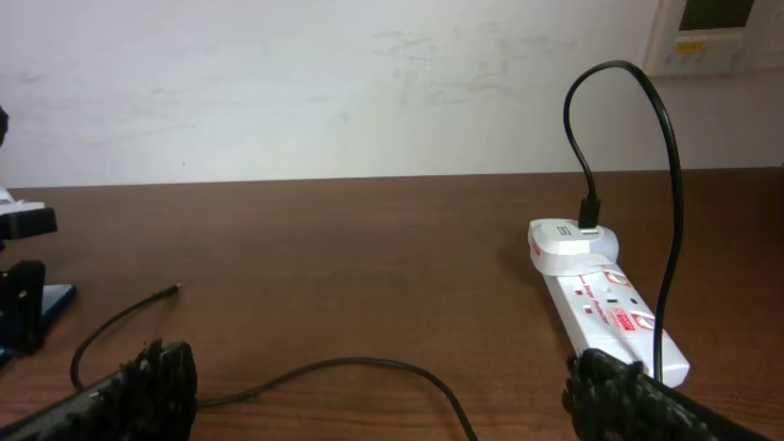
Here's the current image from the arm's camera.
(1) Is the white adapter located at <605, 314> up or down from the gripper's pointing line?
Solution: down
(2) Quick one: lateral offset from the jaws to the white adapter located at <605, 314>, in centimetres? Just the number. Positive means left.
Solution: -16.9
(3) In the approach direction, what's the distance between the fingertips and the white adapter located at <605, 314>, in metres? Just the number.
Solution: 0.180
